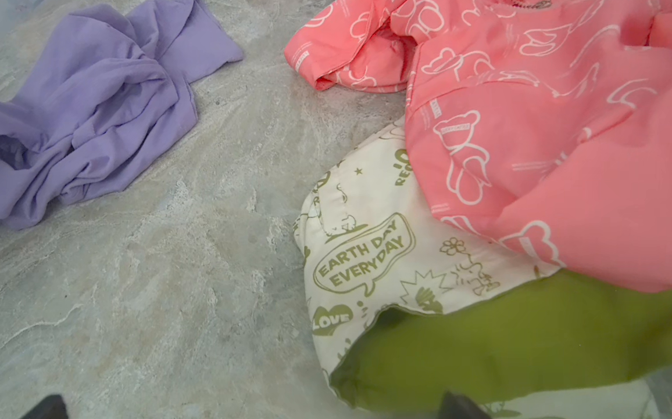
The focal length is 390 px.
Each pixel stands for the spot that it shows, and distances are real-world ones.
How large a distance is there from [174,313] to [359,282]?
0.513 feet

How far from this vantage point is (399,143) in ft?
1.089

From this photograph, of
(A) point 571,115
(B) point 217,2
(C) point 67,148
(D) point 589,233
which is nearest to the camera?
(D) point 589,233

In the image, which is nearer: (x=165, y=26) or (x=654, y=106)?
(x=654, y=106)

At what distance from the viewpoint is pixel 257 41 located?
48.3cm

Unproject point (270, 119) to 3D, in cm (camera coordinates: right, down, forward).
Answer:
(-7.4, -9.2, 41.5)

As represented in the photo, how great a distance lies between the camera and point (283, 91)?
437 mm

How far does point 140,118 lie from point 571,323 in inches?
15.47

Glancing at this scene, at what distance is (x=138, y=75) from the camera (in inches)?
14.99

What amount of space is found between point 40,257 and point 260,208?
216 mm

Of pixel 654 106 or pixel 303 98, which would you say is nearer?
pixel 654 106

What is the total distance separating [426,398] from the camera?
229mm

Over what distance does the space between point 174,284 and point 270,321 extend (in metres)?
0.090

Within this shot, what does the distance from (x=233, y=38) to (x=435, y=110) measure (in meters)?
0.306

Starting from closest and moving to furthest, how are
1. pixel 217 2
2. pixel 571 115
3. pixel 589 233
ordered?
pixel 589 233, pixel 571 115, pixel 217 2

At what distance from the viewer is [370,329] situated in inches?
8.83

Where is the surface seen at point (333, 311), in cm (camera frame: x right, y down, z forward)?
(-0.4, 6.0, 25.2)

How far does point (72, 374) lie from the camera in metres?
0.279

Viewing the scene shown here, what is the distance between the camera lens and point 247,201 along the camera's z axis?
14.27 inches

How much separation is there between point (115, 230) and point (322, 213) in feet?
0.665

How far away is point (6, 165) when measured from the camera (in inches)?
12.77

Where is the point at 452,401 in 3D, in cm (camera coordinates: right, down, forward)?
(2.6, 4.2, 10.0)

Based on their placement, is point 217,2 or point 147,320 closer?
point 147,320
